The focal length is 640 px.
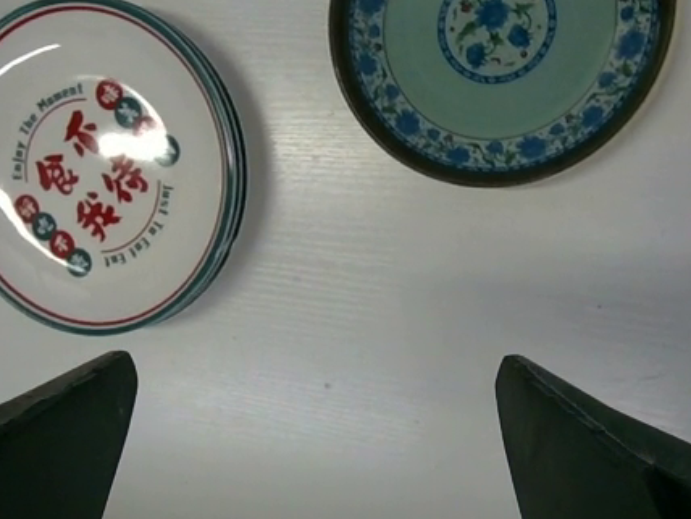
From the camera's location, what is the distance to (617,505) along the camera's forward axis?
0.274 ft

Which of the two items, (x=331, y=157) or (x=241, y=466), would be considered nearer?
(x=331, y=157)

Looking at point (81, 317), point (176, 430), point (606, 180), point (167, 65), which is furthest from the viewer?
point (176, 430)

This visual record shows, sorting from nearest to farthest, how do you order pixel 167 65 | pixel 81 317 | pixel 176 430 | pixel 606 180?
1. pixel 606 180
2. pixel 167 65
3. pixel 81 317
4. pixel 176 430

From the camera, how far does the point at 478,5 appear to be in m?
0.301

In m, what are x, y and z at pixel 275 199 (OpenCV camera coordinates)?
(-0.038, -0.032, 0.346)

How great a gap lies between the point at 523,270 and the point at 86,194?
242mm

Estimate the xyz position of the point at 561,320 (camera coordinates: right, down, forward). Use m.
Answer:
(0.109, 0.031, 0.320)

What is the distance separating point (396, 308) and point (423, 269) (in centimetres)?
2.6

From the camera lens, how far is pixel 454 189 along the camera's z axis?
323mm

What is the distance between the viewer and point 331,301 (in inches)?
13.63

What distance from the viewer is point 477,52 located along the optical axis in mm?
304

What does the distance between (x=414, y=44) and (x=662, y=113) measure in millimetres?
120

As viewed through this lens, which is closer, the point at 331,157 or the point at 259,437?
the point at 331,157

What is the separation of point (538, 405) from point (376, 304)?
22.5 centimetres

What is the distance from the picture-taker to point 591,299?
0.315 meters

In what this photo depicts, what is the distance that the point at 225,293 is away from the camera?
0.360 meters

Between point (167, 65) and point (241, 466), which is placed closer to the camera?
point (167, 65)

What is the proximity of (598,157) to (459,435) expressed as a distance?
15.9 cm

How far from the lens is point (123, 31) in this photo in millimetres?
330

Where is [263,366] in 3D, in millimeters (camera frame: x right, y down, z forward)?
(-47, 61, 361)

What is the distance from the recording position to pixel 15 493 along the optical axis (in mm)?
94

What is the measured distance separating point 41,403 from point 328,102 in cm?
25.3
